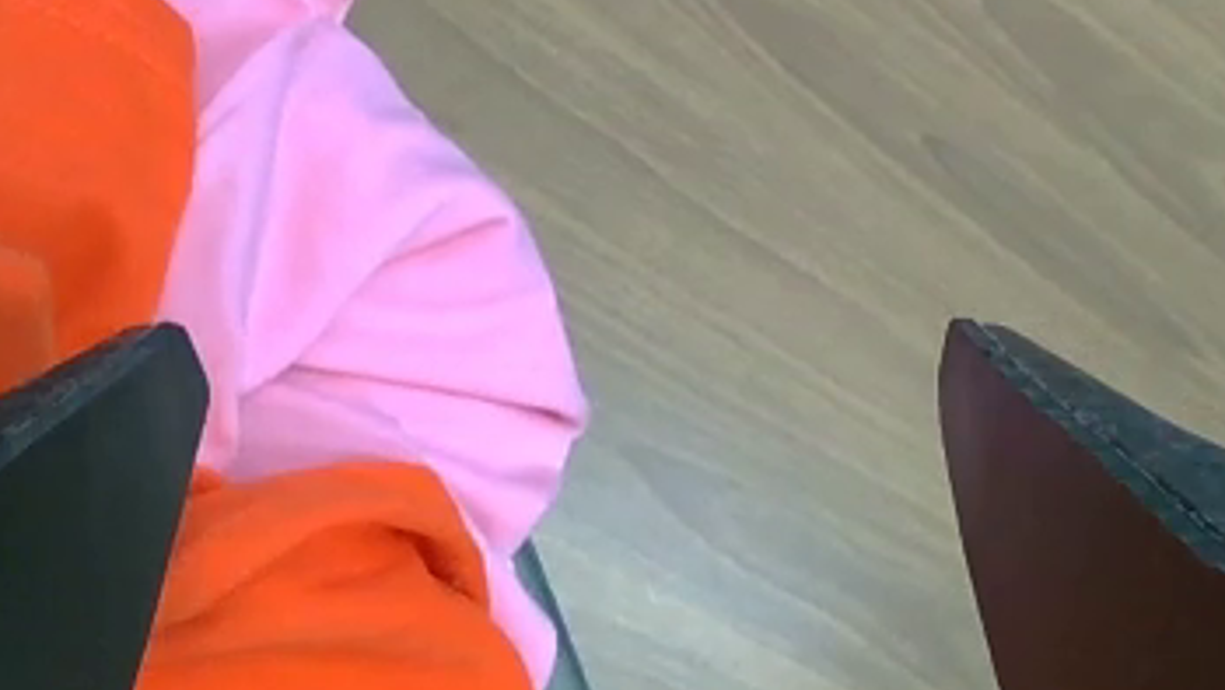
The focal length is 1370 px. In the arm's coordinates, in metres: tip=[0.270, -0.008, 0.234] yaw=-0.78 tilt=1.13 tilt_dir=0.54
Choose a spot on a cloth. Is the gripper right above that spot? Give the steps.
Cloth: at (358, 285)
Going straight down, the gripper lands at: (290, 394)
Error right in the picture ≈ 0.014 m
Error up in the picture ≈ 0.022 m
Picture right, in the arm's axes = (cos(yaw), sin(yaw)) = (cos(-0.78), sin(-0.78)) = (0.711, -0.703)
Picture up, in the arm's axes = (-sin(yaw), cos(yaw)) = (0.703, 0.711)
Move = error right × picture right + error up × picture up = 0.014 × (0.711, -0.703) + 0.022 × (0.703, 0.711) = (0.025, 0.006) m
Target = tip + move = (0.270, -0.008) + (0.025, 0.006) = (0.295, -0.002) m
Distance to move = √(0.025² + 0.006²) = 0.026 m
Lined up (within 0.02 m)? 0.026 ≥ 0.02, so no
